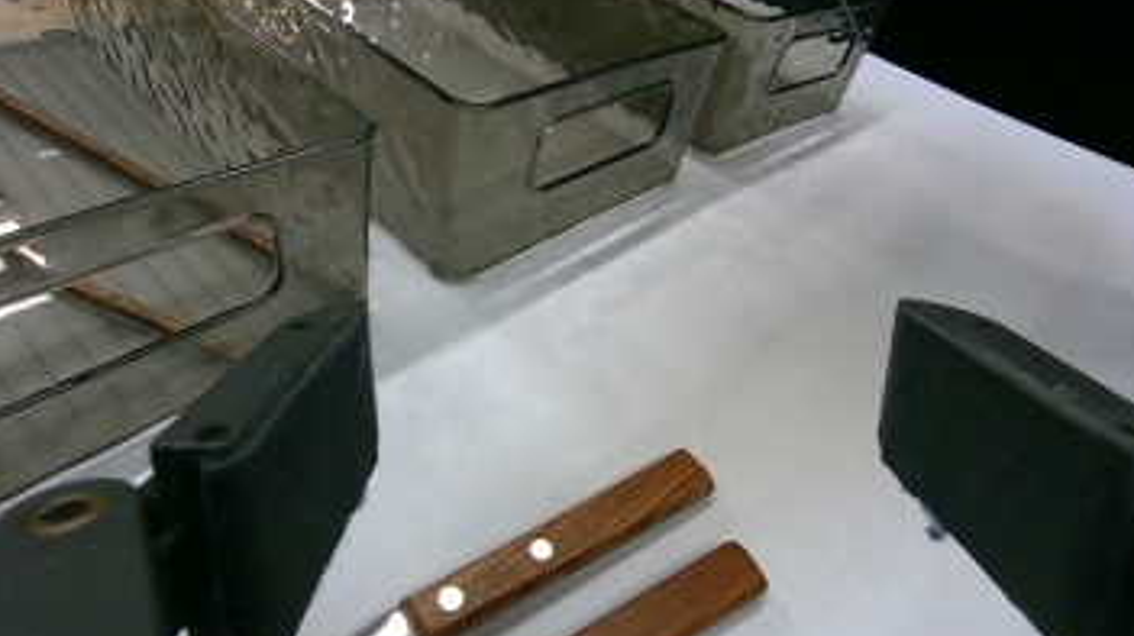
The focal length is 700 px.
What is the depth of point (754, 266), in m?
0.314
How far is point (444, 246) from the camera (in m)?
0.258
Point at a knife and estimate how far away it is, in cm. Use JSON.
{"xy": [557, 547], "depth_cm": 18.4}
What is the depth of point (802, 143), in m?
0.414
